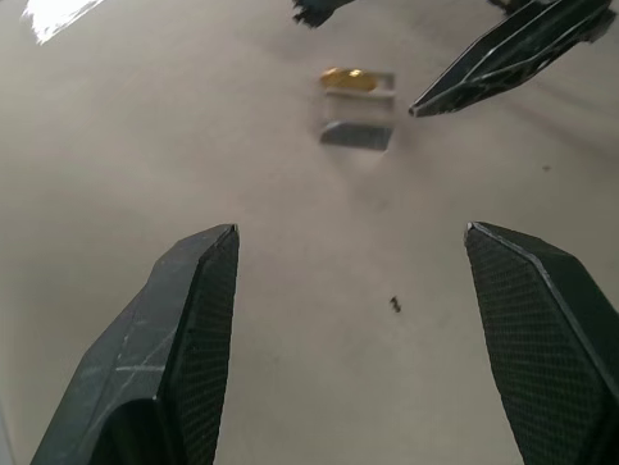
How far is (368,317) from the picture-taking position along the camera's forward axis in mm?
188

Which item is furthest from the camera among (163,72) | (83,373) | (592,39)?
(163,72)

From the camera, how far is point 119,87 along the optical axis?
0.227 m

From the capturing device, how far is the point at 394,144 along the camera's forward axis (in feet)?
0.724

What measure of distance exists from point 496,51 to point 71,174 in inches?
6.69

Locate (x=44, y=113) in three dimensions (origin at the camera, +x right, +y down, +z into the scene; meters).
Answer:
(-0.117, -0.053, 0.219)

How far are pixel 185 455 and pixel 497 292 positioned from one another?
0.058 metres

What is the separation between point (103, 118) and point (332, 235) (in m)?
0.113

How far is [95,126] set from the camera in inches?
8.55

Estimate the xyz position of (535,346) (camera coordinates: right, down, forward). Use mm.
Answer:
(33, 17, 74)

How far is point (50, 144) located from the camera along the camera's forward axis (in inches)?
8.36

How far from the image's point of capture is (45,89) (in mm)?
224

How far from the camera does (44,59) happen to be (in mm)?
232

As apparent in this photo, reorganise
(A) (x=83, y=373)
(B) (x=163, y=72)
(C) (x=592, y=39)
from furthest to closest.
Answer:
(B) (x=163, y=72) > (C) (x=592, y=39) > (A) (x=83, y=373)

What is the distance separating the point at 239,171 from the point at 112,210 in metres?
0.053

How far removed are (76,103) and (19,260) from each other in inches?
2.99

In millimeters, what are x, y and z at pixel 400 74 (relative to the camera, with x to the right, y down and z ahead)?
(43, -74, 235)

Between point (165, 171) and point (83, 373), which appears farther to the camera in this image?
point (165, 171)

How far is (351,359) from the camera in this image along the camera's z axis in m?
0.179

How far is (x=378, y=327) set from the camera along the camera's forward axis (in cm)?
18.6

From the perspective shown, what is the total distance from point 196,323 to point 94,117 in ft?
0.594

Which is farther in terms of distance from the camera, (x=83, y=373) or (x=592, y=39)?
(x=592, y=39)
